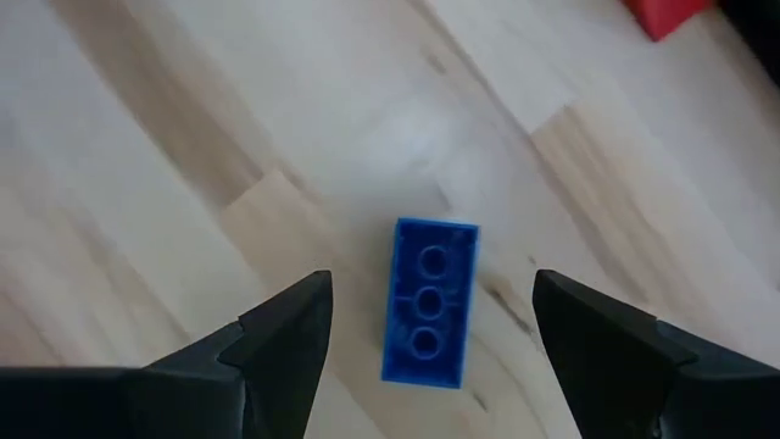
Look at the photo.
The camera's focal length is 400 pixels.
[request] Considering only width, is the blue block seen at (432,279) too wide to pass between fingers opened to 6.7 cm?
(A) Yes
(B) No
[reply] B
[request] To get the red block seen at (659,17) to the blue block seen at (432,279), which way does it have to go in the frame: down or up?
(A) down
(B) up
[reply] A
[request] Which horizontal direction in the frame leads the blue block seen at (432,279) to the red block seen at (659,17)?
(A) right
(B) left
[reply] A
